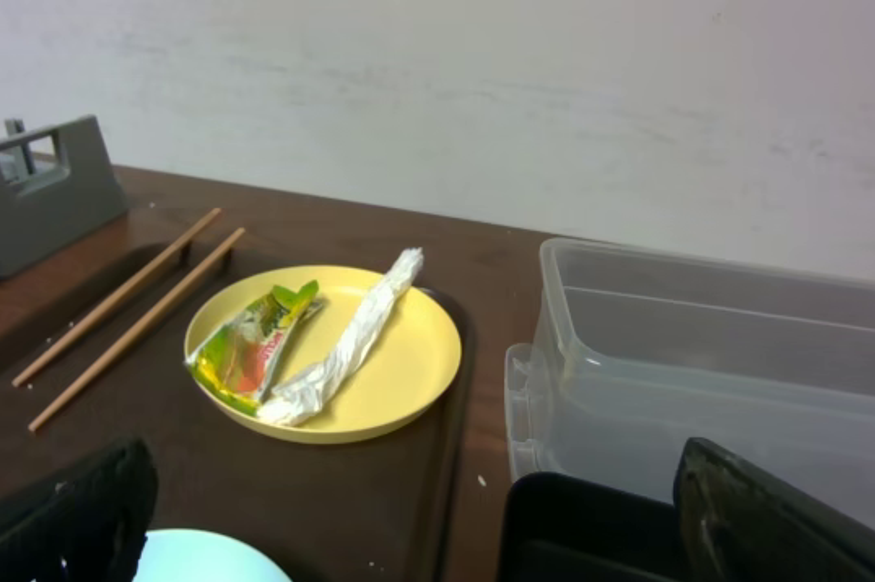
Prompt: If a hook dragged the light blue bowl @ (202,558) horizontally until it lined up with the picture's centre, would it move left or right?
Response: right

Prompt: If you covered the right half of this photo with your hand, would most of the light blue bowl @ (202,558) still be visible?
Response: yes

